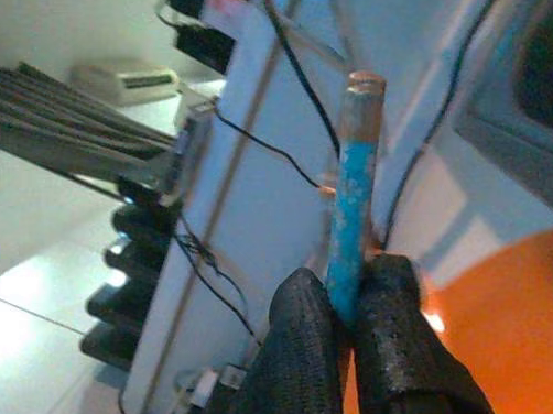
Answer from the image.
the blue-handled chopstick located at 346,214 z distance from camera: 8.7 cm
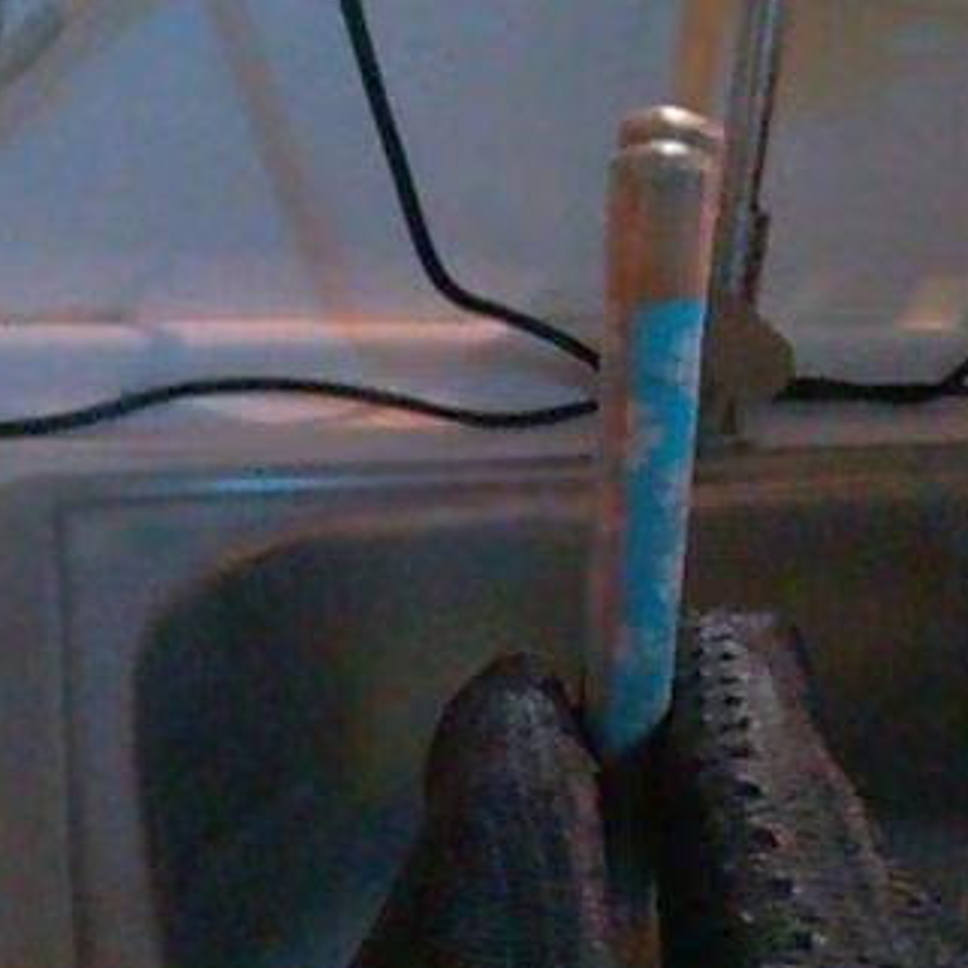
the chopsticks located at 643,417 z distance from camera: 8.2 cm
